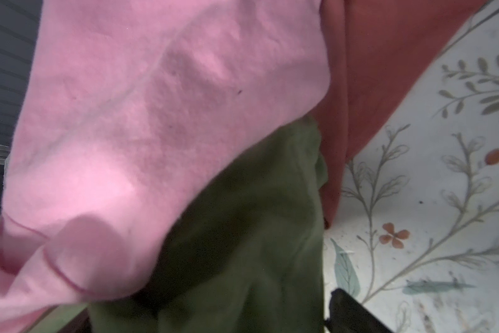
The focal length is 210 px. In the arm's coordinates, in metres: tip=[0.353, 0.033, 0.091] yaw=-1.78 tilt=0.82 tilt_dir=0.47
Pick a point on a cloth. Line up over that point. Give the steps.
Cloth: pixel (166, 80)
Going straight down, the gripper lands at: (283, 262)
Error right in the image ≈ 0.002 m
Error up in the image ≈ 0.077 m
Image right, in the arm's axes = (cos(yaw), sin(yaw)) = (cos(-1.78), sin(-1.78)) = (-0.208, -0.978)
Image up, in the arm's axes = (-sin(yaw), cos(yaw)) = (0.978, -0.208)
Move = error right * image right + error up * image up = 0.002 * (-0.208, -0.978) + 0.077 * (0.978, -0.208) = (0.075, -0.018) m
New position = tip + move = (0.353, 0.033) + (0.075, -0.018) = (0.428, 0.015) m
Length of the move = sqrt(0.075^2 + (-0.018)^2) = 0.077 m
Lined up to begin with (within 0.02 m)? 0.077 >= 0.02, so no
